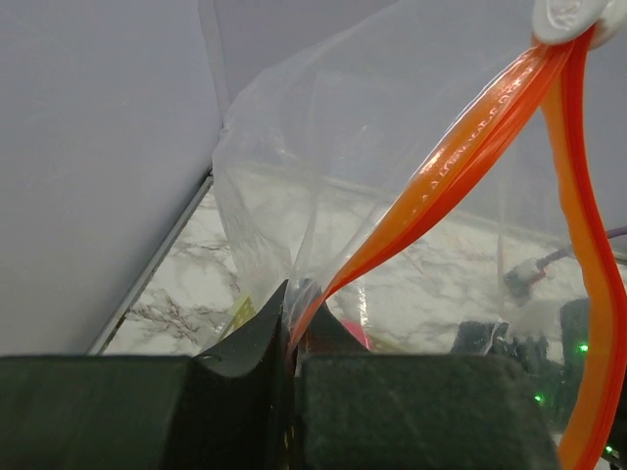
* **nearer to lens (point x=32, y=215 / point x=406, y=345):** point x=32, y=215
* **distance point x=91, y=318 to point x=239, y=342:** 21.7 in
* **point x=191, y=111-point x=239, y=342 closer to camera:** point x=239, y=342
* **estimated depth of point x=355, y=317:** 23.6 in
* **point x=91, y=318 depth:** 21.2 in
* **distance from camera to point x=471, y=288:** 25.9 in
